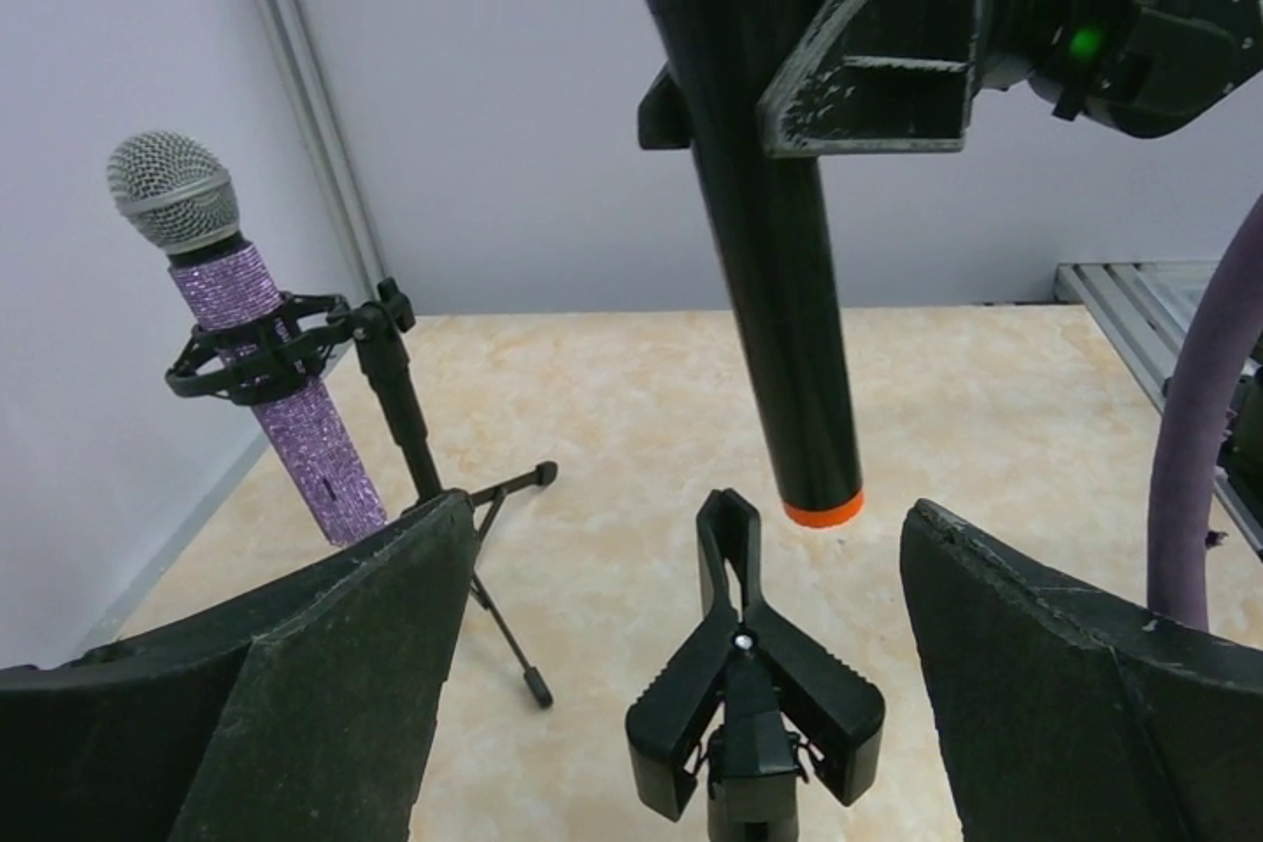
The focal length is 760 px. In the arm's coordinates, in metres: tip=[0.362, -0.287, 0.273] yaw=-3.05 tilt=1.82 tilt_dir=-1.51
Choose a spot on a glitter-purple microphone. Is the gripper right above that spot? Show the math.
Glitter-purple microphone: at (167, 176)
Where the gripper would land: (696, 623)
Offset right in the picture ≈ -0.233 m
Offset up in the picture ≈ 0.233 m
Picture right, in the arm's axes = (cos(yaw), sin(yaw)) = (cos(-3.05), sin(-3.05)) = (-0.996, -0.091)
Picture up, in the arm's axes = (-sin(yaw), cos(yaw)) = (0.091, -0.996)
Move = offset right · picture right + offset up · picture up = -0.233 · (-0.996, -0.091) + 0.233 · (0.091, -0.996) = (0.253, -0.211) m
New position = tip + move = (0.362, -0.287) + (0.253, -0.211) = (0.615, -0.498) m
Length of the move = √(0.253² + (-0.211)²) = 0.329 m
Lined up (within 0.02 m)? 0.329 ≥ 0.02, so no
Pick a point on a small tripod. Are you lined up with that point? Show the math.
Small tripod: at (276, 369)
Where the gripper would land: (696, 623)
Offset right in the picture ≈ -0.213 m
Offset up in the picture ≈ 0.214 m
Picture right, in the arm's axes = (cos(yaw), sin(yaw)) = (cos(-3.05), sin(-3.05)) = (-0.996, -0.091)
Picture up, in the arm's axes = (-sin(yaw), cos(yaw)) = (0.091, -0.996)
Move = offset right · picture right + offset up · picture up = -0.213 · (-0.996, -0.091) + 0.214 · (0.091, -0.996) = (0.232, -0.194) m
New position = tip + move = (0.362, -0.287) + (0.232, -0.194) = (0.594, -0.481) m
Length of the move = √(0.232² + (-0.194)²) = 0.302 m
Lined up (within 0.02 m)? 0.302 ≥ 0.02, so no
